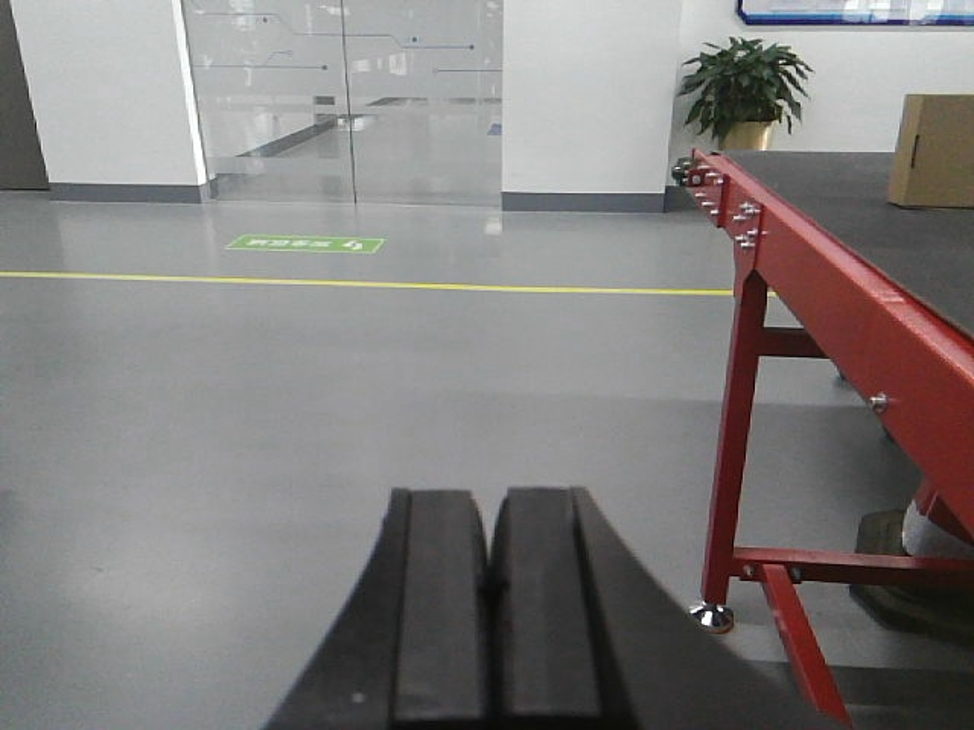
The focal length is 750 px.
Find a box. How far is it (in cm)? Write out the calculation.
Position in the image: (932, 175)
Opposite edges: (931, 95), (931, 206)
Size in the image = 206 - 95 = 111 px
Physical size ≈ 16.1 cm
Depth = focal length × physical size / size in the image = 750 × 16.1 / 111 = 108.8 cm
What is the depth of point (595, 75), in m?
3.987
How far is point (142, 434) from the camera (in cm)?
196.0
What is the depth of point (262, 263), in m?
3.310
